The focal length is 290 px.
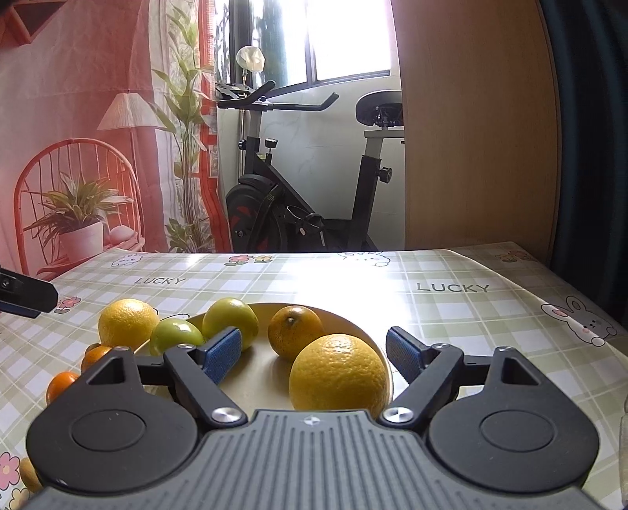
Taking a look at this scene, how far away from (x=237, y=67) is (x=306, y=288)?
1.689 meters

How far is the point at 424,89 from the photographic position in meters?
0.447

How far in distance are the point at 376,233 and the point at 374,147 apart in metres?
0.471

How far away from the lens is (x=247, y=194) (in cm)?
124.9

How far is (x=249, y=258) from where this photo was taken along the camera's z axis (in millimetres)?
465

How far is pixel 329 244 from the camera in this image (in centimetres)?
104.6

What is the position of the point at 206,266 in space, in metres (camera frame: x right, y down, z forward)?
(-0.165, 0.010, 0.441)

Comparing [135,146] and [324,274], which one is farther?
[135,146]

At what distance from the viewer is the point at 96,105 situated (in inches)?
22.32

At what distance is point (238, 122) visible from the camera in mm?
1486

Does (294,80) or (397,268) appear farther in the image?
(294,80)

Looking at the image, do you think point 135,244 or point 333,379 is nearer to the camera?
point 333,379

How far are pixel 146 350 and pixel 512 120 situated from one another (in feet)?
1.947

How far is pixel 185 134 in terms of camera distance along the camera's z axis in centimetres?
93.3

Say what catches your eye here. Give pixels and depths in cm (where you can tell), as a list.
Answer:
- pale shallow bowl (352,328)
- small brownish-yellow citrus (295,332): 20.2 cm

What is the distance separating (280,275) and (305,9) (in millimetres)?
1591

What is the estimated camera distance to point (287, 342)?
0.202 meters

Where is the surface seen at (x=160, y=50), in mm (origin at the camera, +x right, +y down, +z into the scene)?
(-518, -717, 715)
